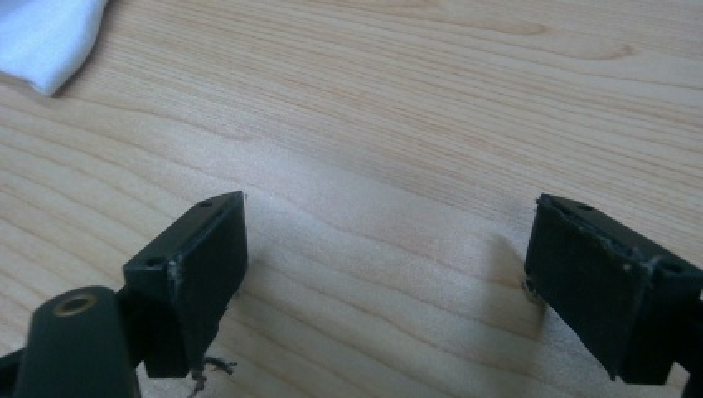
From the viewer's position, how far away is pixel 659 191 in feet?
0.379

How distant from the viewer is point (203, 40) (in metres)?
0.147

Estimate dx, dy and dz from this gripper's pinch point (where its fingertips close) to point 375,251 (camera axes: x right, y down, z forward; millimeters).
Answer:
(-2, 9, -7)

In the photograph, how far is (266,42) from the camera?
0.147 metres

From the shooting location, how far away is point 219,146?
4.83 inches

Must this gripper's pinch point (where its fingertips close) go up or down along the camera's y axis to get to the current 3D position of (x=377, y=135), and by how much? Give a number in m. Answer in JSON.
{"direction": "up", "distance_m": 0.029}

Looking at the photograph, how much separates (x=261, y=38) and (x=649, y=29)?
0.164 metres

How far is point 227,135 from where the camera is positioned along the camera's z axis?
12.5cm

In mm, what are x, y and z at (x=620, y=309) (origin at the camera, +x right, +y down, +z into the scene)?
(47, 19, 63)

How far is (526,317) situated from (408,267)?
0.111 feet

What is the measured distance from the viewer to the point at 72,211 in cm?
11.1

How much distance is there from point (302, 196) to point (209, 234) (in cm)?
4.4

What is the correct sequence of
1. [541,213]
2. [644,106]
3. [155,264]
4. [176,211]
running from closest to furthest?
[155,264] → [541,213] → [176,211] → [644,106]

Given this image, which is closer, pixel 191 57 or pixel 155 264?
pixel 155 264

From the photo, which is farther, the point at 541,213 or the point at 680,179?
the point at 680,179

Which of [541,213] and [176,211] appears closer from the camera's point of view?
[541,213]

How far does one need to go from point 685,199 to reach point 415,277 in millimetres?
92

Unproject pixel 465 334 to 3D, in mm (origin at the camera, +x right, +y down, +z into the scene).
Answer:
(30, 36, 95)

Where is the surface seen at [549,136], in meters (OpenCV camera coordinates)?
(0.069, -0.022, 0.125)

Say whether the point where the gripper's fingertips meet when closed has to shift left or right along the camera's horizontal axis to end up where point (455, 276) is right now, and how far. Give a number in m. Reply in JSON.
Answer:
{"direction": "right", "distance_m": 0.021}

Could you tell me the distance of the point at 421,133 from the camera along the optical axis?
0.126 m

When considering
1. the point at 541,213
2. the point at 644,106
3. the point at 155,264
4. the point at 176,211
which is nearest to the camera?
the point at 155,264

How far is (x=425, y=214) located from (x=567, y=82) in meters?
0.083

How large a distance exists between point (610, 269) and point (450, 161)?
63mm

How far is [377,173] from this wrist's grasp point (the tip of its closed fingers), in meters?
0.016

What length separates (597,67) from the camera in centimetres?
14.1

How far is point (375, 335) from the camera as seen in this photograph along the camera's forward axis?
0.095 m
